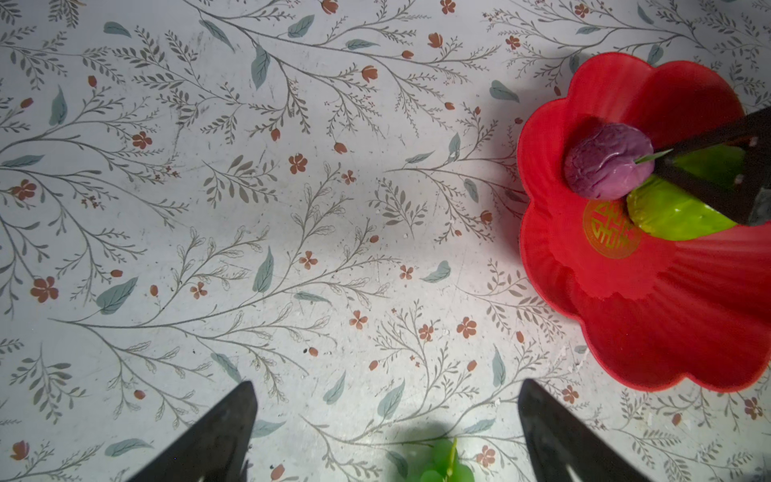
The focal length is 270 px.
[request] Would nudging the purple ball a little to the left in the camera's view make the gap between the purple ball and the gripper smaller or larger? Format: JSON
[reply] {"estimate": "smaller"}
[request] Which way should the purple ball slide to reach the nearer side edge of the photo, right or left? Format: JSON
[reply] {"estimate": "right"}
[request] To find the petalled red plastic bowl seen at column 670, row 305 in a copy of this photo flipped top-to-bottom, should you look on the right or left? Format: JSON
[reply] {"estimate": "right"}
